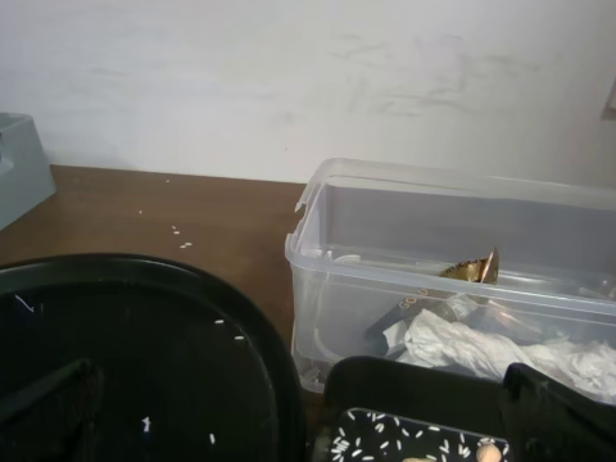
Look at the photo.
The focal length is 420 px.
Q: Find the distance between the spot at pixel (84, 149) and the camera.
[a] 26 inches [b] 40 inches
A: a
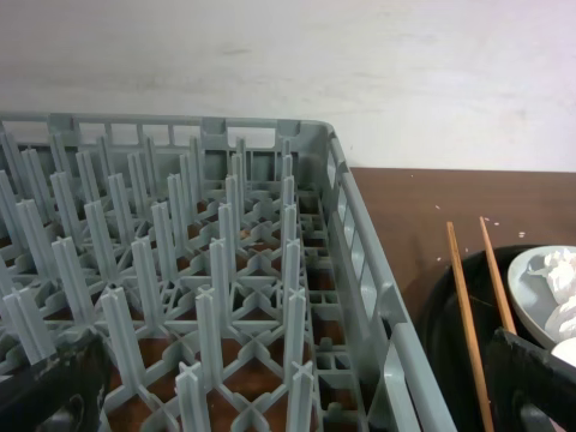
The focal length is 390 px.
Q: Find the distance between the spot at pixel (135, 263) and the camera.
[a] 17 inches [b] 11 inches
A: b
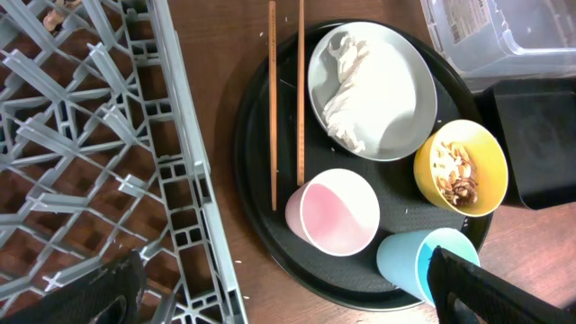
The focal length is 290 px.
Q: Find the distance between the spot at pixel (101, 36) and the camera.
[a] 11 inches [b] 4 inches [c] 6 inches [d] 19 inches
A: a
